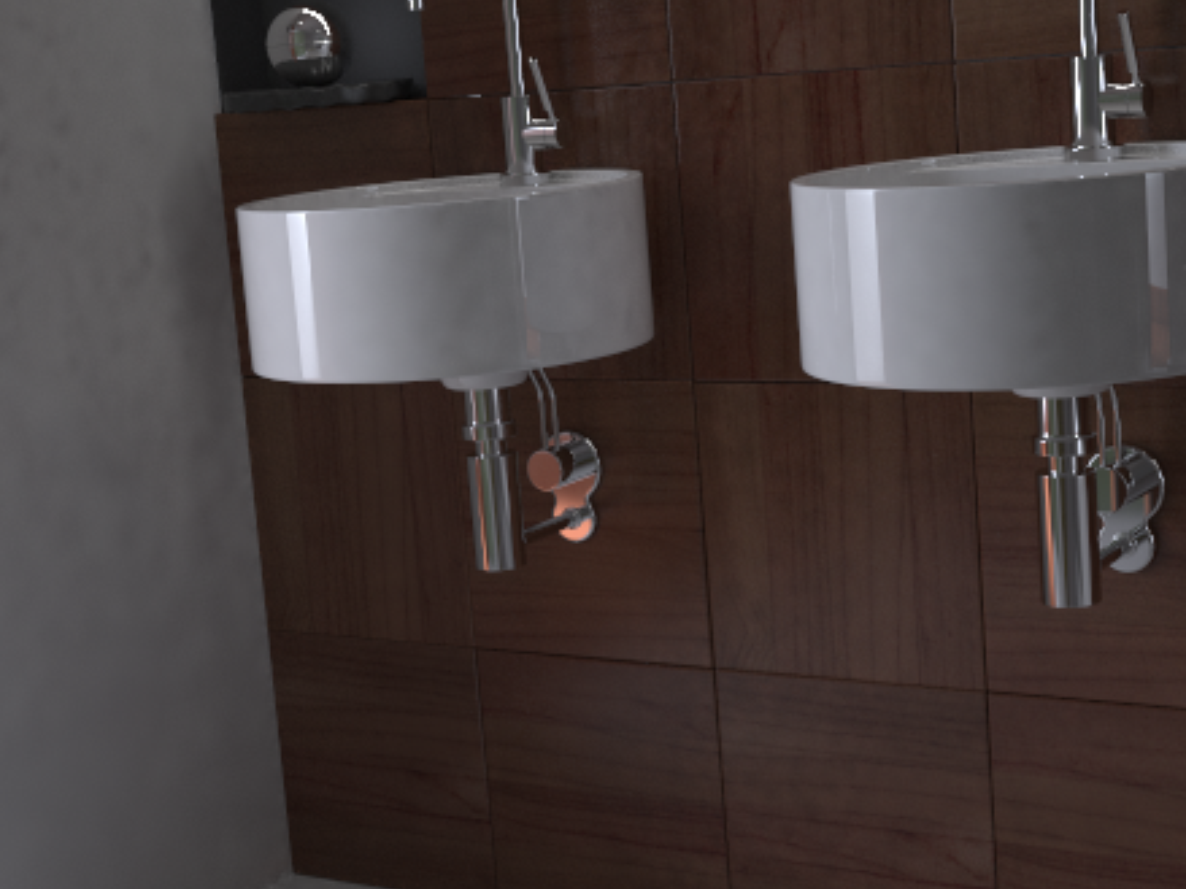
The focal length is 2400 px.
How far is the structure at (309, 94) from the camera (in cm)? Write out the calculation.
Edge pixels: (221, 103), (419, 88)
True size ≈ 23.0 cm
Size in pixels = √((419 - 221)² + (103 - 88)²) = 199 px
Distance from the camera = focal length · true size / size in pixels = 2400 · 23.0 / 199 = 277.4 cm
